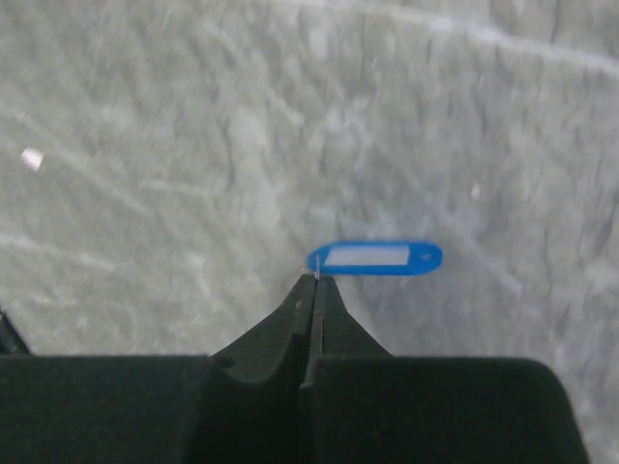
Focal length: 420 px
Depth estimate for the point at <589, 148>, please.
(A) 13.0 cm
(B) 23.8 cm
A
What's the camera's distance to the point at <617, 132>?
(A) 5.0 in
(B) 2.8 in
A
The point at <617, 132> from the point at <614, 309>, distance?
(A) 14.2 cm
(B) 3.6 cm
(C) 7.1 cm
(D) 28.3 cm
C
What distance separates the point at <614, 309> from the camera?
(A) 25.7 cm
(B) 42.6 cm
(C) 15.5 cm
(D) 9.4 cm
C
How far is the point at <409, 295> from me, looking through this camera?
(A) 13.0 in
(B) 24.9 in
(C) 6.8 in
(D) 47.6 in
C
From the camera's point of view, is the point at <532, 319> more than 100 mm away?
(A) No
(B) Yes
B
